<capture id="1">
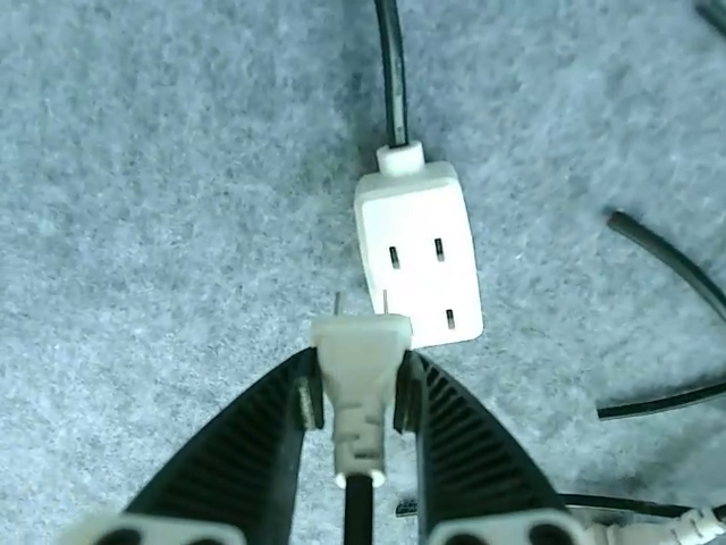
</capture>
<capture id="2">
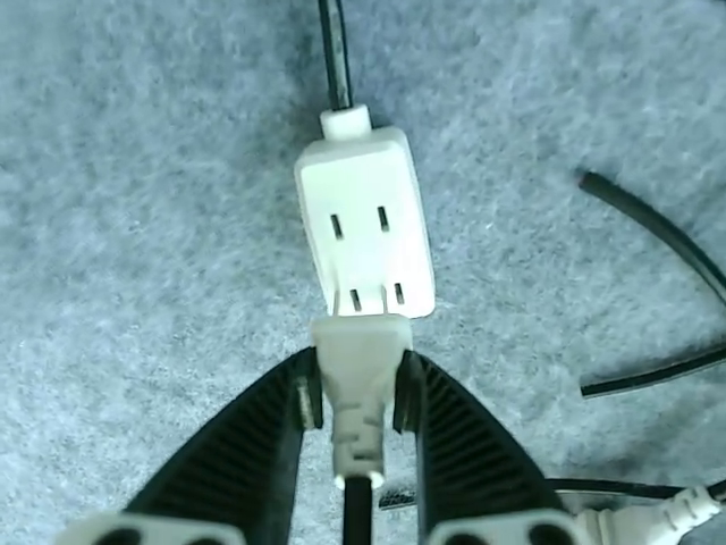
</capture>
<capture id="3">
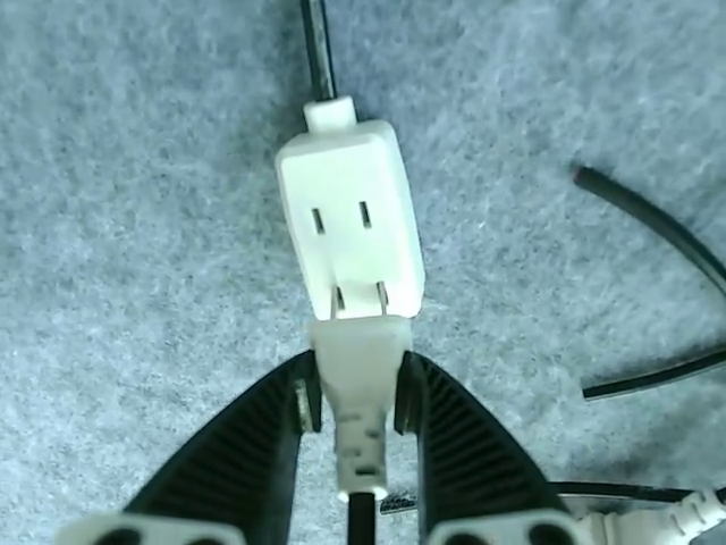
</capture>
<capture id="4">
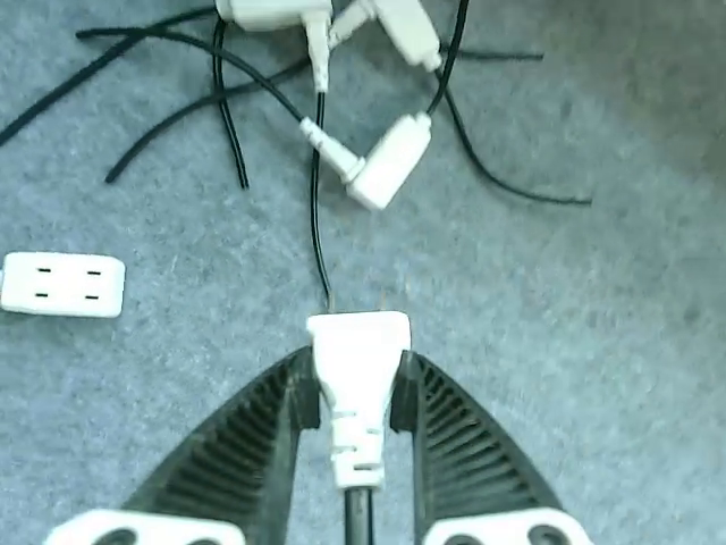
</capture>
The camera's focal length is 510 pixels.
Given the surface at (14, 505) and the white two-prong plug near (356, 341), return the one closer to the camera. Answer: The white two-prong plug near (356, 341)
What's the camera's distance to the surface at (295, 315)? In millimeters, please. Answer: 280 millimetres
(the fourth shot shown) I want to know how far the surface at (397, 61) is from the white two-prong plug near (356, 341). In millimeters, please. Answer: 217 millimetres
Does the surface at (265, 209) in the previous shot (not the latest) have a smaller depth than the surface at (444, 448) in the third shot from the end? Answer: No
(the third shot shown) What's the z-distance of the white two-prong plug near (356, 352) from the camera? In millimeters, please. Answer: 122 millimetres
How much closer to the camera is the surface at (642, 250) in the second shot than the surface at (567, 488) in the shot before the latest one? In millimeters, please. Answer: 28 millimetres
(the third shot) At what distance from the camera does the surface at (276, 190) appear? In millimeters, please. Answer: 138 millimetres
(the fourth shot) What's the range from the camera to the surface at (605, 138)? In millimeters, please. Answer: 316 millimetres
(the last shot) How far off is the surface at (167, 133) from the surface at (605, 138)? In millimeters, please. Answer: 254 millimetres
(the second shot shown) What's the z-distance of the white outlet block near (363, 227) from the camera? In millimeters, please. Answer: 129 millimetres
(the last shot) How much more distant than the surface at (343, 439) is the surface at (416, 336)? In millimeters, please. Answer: 181 millimetres
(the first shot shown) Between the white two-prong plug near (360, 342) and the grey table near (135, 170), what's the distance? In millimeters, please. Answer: 90 millimetres
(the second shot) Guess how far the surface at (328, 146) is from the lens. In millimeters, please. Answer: 126 millimetres
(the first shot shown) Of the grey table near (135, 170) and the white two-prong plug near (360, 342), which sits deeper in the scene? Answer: The grey table
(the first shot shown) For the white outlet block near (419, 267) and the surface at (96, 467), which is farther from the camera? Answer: The surface at (96, 467)
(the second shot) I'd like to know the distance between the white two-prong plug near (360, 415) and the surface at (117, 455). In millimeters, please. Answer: 136 millimetres
